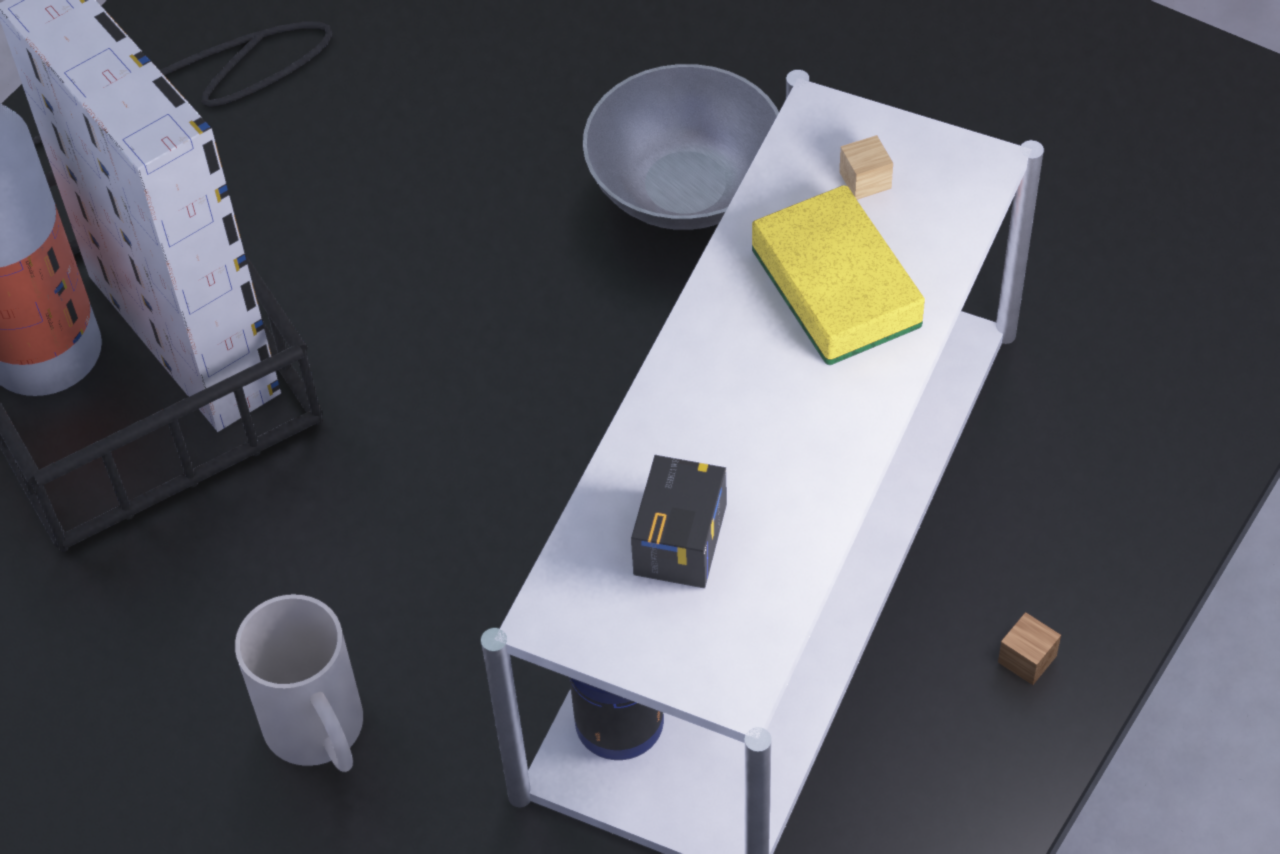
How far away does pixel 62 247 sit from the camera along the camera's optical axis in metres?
1.819

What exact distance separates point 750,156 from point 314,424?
408 millimetres

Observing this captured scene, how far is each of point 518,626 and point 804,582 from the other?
0.578ft

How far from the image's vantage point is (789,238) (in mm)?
1653

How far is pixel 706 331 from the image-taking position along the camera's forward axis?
5.415 ft

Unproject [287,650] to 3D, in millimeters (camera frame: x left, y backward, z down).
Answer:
(240, -1720, 152)

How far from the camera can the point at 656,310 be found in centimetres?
193.0

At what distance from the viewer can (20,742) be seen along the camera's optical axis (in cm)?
173.8

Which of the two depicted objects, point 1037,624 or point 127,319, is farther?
point 127,319

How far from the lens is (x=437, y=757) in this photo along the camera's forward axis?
5.646 ft

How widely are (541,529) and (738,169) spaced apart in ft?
1.183

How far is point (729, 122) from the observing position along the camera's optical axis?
200.6 centimetres

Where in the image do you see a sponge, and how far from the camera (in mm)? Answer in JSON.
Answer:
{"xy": [837, 275], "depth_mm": 1635}

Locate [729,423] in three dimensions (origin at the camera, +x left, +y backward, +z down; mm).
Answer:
(-57, -1609, -2)

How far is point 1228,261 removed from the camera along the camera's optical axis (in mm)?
1937

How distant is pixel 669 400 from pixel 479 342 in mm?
333

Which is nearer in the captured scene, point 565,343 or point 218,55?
point 565,343

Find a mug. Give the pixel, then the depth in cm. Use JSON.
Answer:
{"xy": [294, 655], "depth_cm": 172.8}

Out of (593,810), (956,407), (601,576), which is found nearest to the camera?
(601,576)
